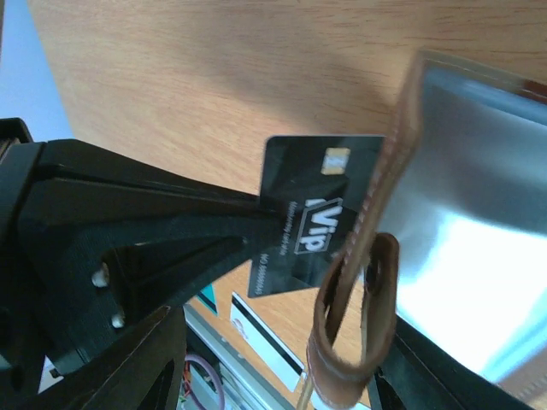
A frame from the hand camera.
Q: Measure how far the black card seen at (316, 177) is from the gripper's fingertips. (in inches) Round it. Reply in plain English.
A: I estimate 2 inches.
